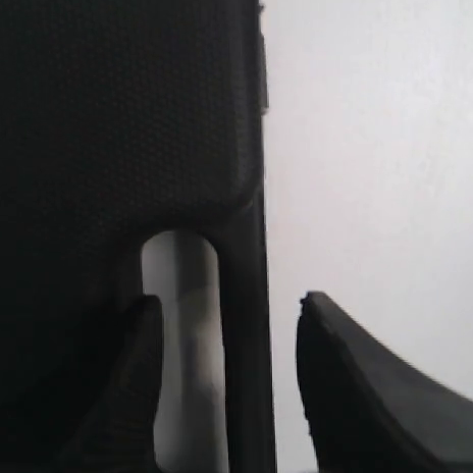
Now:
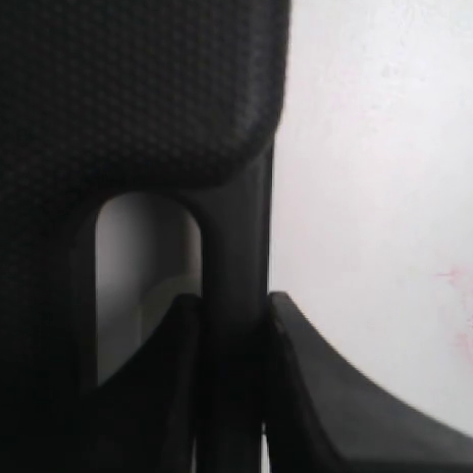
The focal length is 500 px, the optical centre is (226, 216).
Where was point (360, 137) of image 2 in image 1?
out of view
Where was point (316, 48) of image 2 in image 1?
[442, 131]
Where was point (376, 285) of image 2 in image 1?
out of view
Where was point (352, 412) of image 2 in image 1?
on the gripper
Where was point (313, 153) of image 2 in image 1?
[439, 208]
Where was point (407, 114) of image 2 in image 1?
out of view
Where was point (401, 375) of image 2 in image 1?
out of view
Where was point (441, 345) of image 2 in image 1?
out of view
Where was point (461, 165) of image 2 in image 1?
out of view
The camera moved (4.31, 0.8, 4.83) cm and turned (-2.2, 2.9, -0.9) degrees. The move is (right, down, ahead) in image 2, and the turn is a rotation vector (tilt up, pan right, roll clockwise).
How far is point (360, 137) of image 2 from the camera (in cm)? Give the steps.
Same point in image 1: out of view, so can't triangulate
Depth by eye ≈ 13.4 cm
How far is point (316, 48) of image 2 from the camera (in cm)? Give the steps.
Same point in image 1: (442, 131)
Lens distortion: small
With the camera's turn undone = (442, 131) rotated by (2.2, -2.9, 0.9) degrees = (415, 116)
Disparity in x = 415 − 316 = 99 px
Pixels from centre = 415 − 226 = 189 px
Depth = (focal length × move right − pixels from centre × move ahead) ÷ disparity = (500 × 4.31 − 189 × 4.83) ÷ 99 = (2155 − 912.87) ÷ 99 = 1242.13 ÷ 99 = 12.5 cm
